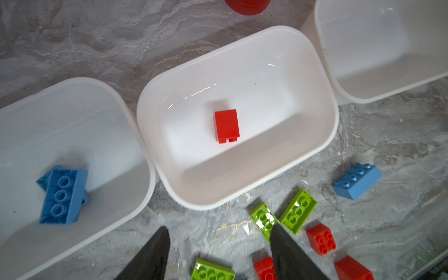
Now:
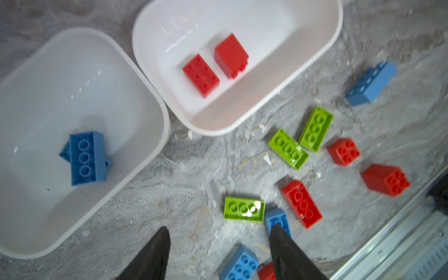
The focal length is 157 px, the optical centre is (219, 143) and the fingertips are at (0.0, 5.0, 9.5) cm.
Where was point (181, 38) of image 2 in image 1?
[186, 95]
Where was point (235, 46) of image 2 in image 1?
[234, 120]
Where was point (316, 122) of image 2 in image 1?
[300, 204]
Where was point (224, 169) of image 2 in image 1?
[201, 229]
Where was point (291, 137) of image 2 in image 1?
[273, 214]
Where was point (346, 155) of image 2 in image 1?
[322, 245]
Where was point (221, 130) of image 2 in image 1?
[204, 207]
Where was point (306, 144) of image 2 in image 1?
[287, 223]
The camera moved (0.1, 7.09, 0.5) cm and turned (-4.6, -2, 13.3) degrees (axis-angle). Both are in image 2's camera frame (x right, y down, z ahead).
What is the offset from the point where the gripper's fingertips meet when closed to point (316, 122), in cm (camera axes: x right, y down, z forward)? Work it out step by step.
Match in image 1: (300, 204)
Lens distortion: small, but non-square pixels can throw off triangulation
Estimated depth ≈ 25.3 cm
Right of the camera ≈ 15.6 cm
Down from the camera ≈ -3.1 cm
Offset = (right, down, depth) - fingertips = (15.6, -3.1, 25.3) - (0.0, 5.0, 9.5) = (15.6, -8.1, 15.8) cm
Between the fingers? no
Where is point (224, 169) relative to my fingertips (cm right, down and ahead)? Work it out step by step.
Match in image 1: (201, 229)
Lens distortion: small, but non-square pixels can throw off triangulation
Estimated depth ≈ 25.4 cm
Right of the camera ≈ 0.7 cm
Down from the camera ≈ 4.0 cm
Offset = (right, down, depth) - fingertips = (0.7, 4.0, 25.4) - (0.0, 5.0, 9.5) = (0.7, -1.0, 15.9) cm
Between the fingers? no
